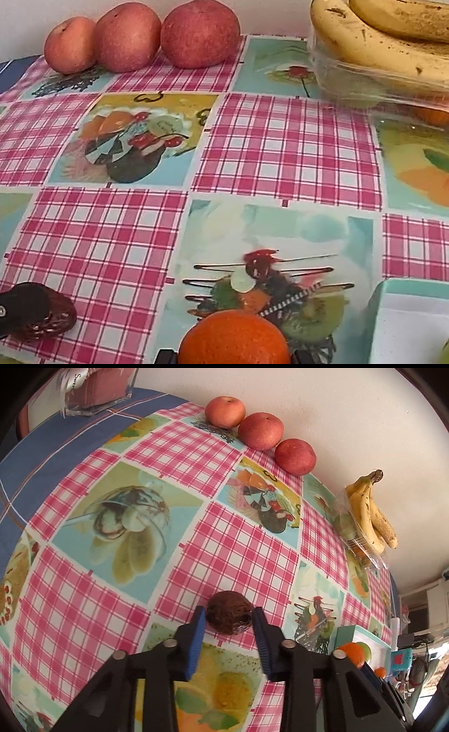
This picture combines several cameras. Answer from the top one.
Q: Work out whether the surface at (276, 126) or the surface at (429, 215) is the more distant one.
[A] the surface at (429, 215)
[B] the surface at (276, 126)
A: [B] the surface at (276, 126)
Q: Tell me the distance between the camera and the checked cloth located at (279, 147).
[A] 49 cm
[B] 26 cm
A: [B] 26 cm
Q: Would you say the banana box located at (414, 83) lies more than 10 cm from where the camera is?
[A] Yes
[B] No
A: [A] Yes
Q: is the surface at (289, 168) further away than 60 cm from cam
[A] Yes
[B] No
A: [B] No
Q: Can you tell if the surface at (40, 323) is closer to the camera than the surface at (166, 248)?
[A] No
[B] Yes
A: [B] Yes
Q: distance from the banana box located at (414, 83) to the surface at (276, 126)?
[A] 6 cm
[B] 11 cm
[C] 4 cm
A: [B] 11 cm
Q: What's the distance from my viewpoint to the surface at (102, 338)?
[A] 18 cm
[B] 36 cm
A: [A] 18 cm
